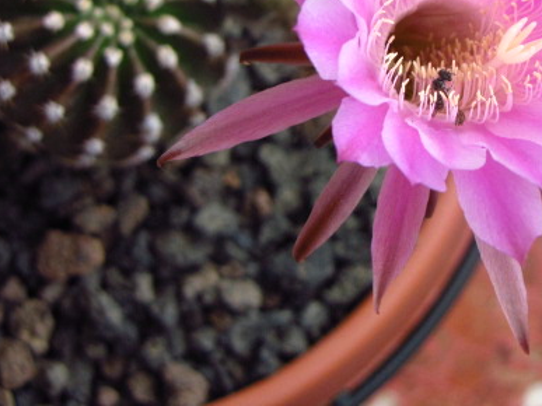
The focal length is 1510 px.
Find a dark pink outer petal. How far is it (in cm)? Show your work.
Position in the image: (258, 116)
Edge pixels: (158, 160), (338, 87)
Size in the image = sqrt((338 - 158)^2 + (160 - 87)^2) = 194 px
Physical size: about 3.2 cm
Depth = focal length * physical size / size in the image = 1510 * 3.2 / 194 = 24.9 cm
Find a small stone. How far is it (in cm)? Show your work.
Position in the image: (69, 255)
Edge pixels: (37, 259), (104, 251)
Size in the image = sqrt((104 - 37)^2 + (259 - 251)^2) = 67 px
Physical size: about 1.5 cm
Depth = focal length * physical size / size in the image = 1510 * 1.5 / 67 = 33.8 cm
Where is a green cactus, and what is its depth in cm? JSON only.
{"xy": [94, 31], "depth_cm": 29.2}
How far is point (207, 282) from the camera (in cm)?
33.9
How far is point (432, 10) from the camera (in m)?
0.283
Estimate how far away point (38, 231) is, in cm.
33.6
